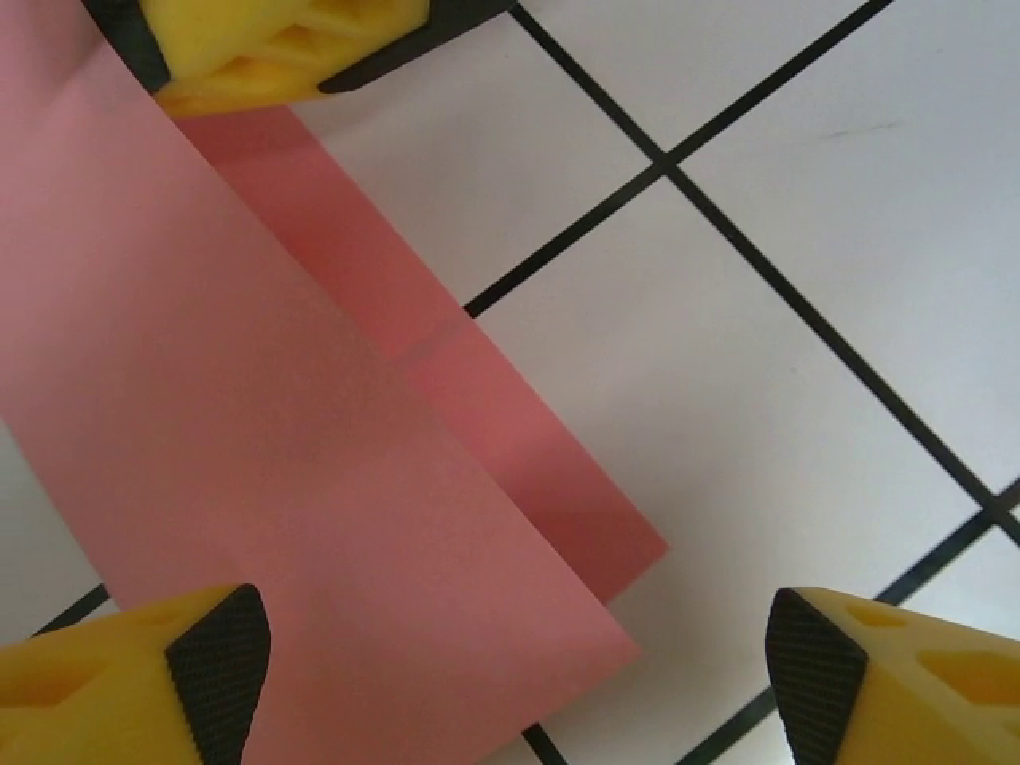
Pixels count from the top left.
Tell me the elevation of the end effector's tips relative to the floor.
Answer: ~37 mm
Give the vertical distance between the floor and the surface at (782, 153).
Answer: ~0 mm
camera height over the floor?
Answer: ~136 mm
